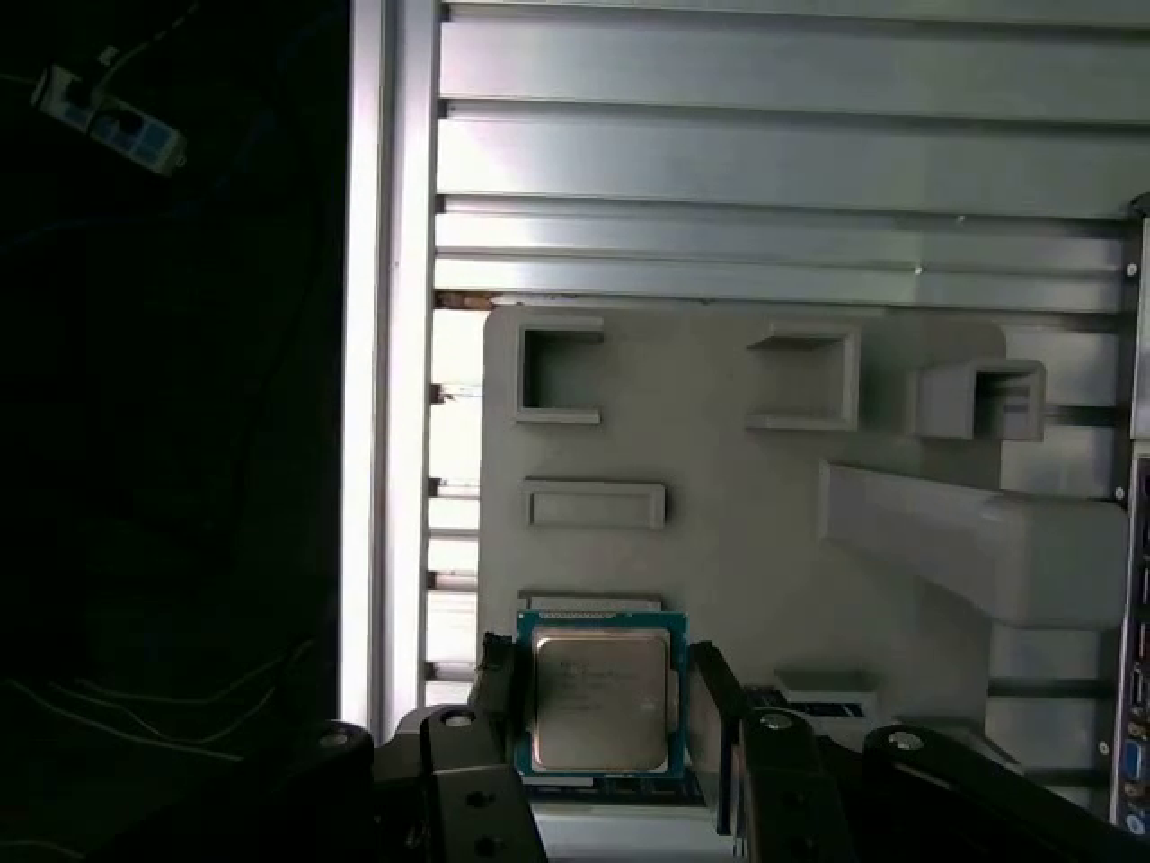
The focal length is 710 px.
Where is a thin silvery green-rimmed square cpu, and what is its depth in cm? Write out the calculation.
Pixel: (604, 705)
Opposite edges: (600, 774), (602, 613)
Size in pixels = sqrt((602 - 600)^2 + (774 - 613)^2) = 161 px
Actual size: about 3.2 cm
Distance from the camera = focal length * actual size / size in pixels = 710 * 3.2 / 161 = 14.1 cm
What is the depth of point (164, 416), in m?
1.12
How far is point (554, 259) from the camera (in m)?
0.30
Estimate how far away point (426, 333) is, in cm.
30.1
